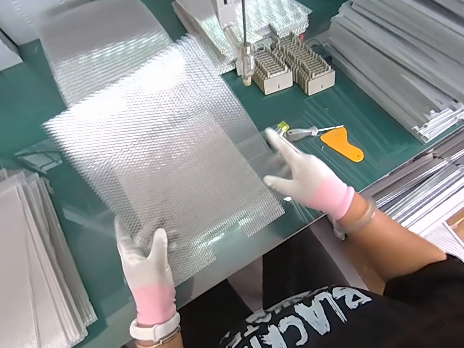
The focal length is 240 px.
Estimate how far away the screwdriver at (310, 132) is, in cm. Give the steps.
Edge pixels: (285, 135), (343, 126)
Real span across the view ≈ 14.8 cm
Apparent span = √((343 − 285)² + (135 − 126)²) = 59 px
Depth = focal length × real span / apparent span = 240 × 14.8 / 59 = 60.2 cm
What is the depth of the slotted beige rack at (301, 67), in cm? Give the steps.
Edge pixels: (280, 37), (326, 89)
Real span across the view ≈ 19.3 cm
Apparent span = √((326 − 280)² + (89 − 37)²) = 69 px
Depth = focal length × real span / apparent span = 240 × 19.3 / 69 = 67.1 cm
